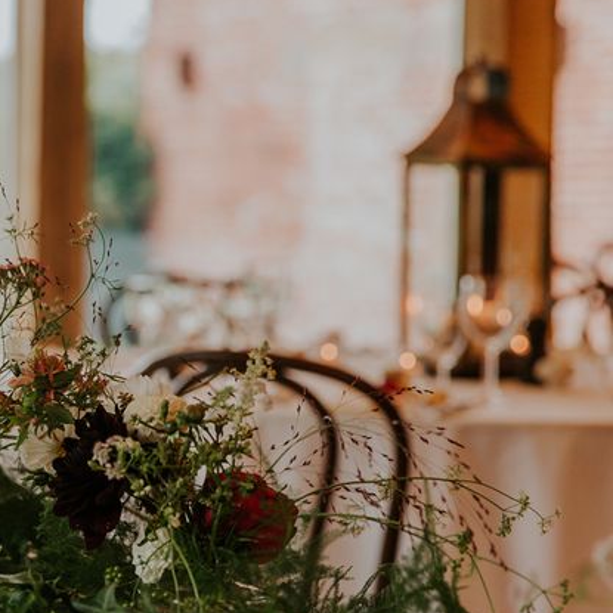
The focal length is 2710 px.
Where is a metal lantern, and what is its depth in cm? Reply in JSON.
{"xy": [483, 207], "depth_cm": 394.6}
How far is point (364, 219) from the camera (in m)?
5.093
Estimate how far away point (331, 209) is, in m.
5.106
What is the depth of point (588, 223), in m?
5.031
